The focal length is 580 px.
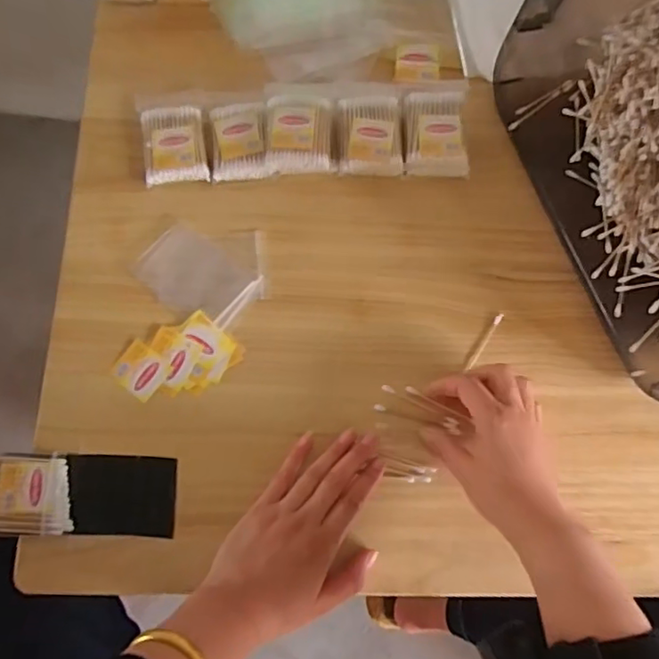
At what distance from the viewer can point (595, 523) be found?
0.483 metres

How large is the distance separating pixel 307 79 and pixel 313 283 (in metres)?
0.201

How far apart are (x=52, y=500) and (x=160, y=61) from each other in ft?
1.397

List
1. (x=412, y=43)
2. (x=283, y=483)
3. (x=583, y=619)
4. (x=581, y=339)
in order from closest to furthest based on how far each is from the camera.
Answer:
(x=583, y=619) → (x=283, y=483) → (x=581, y=339) → (x=412, y=43)

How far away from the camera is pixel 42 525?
1.505 feet

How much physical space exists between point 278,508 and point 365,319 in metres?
0.182

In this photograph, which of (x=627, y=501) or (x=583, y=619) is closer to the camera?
(x=583, y=619)

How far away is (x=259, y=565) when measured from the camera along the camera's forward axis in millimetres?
431

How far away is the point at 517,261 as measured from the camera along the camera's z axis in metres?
0.544

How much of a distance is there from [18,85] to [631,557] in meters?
1.317

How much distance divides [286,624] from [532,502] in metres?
0.200

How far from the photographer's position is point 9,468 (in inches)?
18.14

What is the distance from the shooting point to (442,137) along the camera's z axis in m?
0.535

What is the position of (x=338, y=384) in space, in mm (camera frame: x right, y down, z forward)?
(8, 48, 506)

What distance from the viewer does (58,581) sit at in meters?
0.461

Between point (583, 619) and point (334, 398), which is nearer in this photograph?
point (583, 619)

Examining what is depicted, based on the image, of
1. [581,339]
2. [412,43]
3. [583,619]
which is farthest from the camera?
[412,43]

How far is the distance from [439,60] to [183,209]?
11.53 inches

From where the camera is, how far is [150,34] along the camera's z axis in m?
0.587

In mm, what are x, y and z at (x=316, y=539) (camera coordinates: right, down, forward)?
(-10, 160, 440)

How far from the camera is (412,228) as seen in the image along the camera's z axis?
55.6 cm

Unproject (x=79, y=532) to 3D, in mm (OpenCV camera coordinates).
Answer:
(-202, 164, 466)
